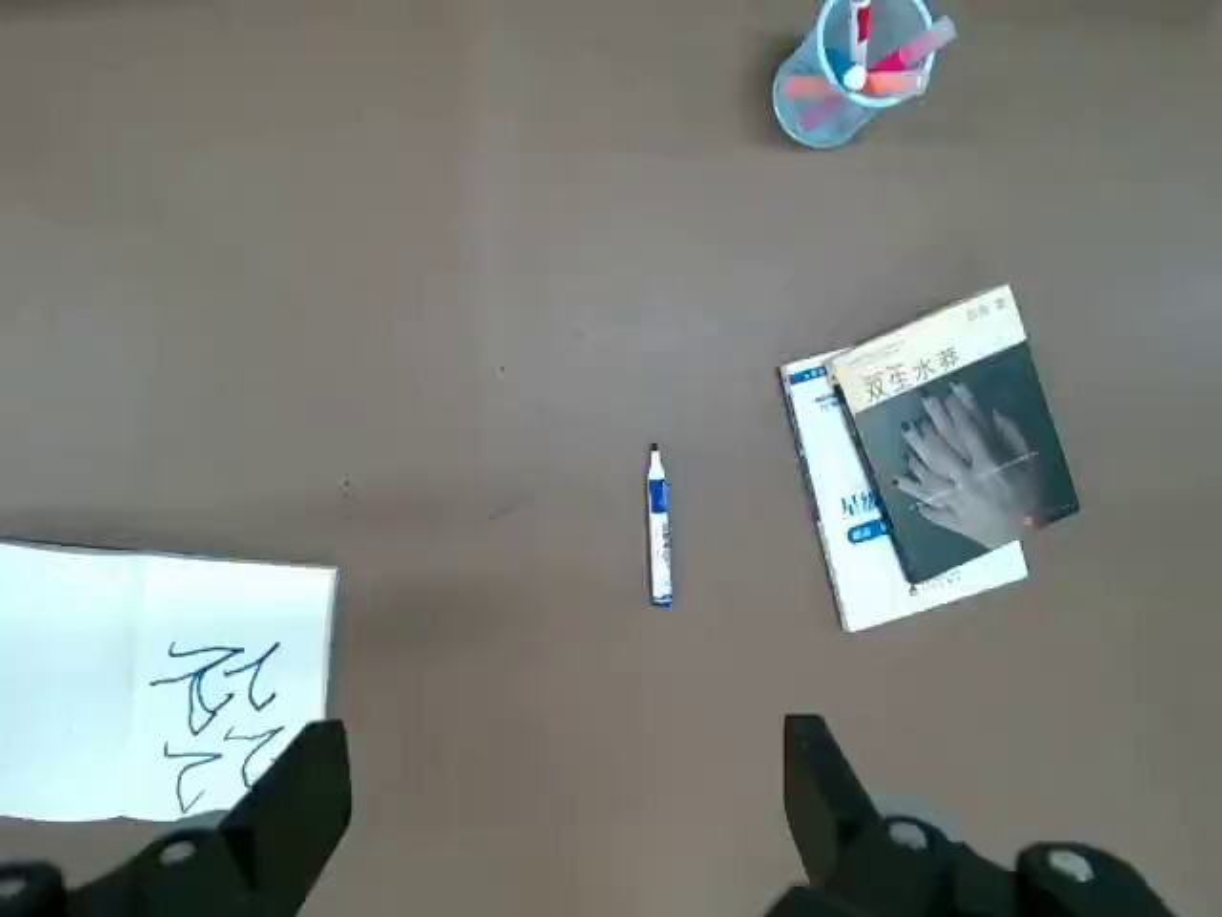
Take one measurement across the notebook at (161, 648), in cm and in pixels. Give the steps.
True size ~ 21.0 cm
Edges: (149, 818), (168, 557)
Size in the image = sqrt((168 - 149)**2 + (818 - 557)**2) = 262 px
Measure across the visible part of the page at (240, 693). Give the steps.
True size ~ 14.4 cm
Edges: (135, 685), (324, 700)
Size in the image = sqrt((324 - 135)**2 + (700 - 685)**2) = 190 px
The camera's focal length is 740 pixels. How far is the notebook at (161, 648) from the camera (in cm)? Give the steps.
Distance from the camera = focal length * true size / size in the image = 740 * 21.0 / 262 = 59.3 cm
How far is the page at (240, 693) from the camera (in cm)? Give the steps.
Distance from the camera = focal length * true size / size in the image = 740 * 14.4 / 190 = 56.1 cm
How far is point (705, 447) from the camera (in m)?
0.625
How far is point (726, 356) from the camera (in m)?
0.622
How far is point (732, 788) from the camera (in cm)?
64.5
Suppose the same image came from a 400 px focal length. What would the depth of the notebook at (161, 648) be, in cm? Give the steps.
Distance from the camera = focal length * true size / size in the image = 400 * 21.0 / 262 = 32.1 cm
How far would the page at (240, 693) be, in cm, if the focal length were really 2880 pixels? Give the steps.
Distance from the camera = focal length * true size / size in the image = 2880 * 14.4 / 190 = 218.3 cm
